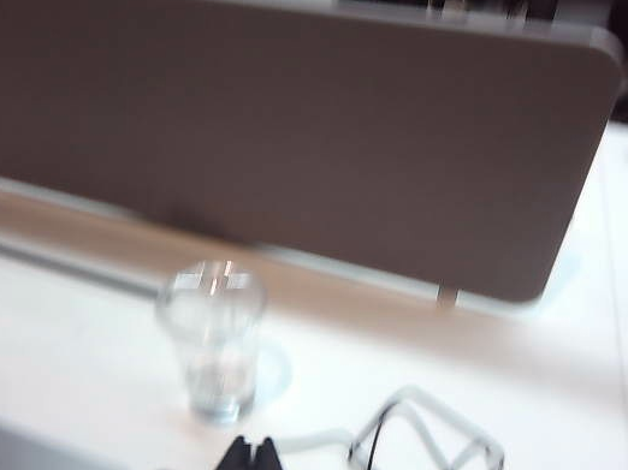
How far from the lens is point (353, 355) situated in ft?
2.012

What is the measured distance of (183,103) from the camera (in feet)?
2.117

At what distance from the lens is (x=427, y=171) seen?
0.581 meters

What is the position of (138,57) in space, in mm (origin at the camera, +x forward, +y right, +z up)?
(630, -200, 203)

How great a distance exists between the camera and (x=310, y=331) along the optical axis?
64.3 cm

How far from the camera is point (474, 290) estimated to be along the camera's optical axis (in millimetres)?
656

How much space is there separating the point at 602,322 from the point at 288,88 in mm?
468

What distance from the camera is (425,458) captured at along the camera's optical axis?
50.7 centimetres

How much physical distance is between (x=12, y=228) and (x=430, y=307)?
1.981ft

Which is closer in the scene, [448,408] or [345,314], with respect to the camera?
[448,408]

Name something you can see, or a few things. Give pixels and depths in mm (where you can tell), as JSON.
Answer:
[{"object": "white worktop", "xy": [71, 360], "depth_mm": 595}, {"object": "taller clear cup", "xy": [212, 339]}]

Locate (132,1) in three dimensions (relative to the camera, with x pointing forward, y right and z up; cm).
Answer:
(59.2, -19.4, 24.9)

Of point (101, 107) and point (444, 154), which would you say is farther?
point (101, 107)

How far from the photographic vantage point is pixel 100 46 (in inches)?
25.20

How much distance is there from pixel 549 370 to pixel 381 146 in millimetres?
307

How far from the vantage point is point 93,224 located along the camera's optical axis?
0.816m

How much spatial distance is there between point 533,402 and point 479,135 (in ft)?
0.917

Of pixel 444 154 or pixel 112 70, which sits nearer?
pixel 444 154
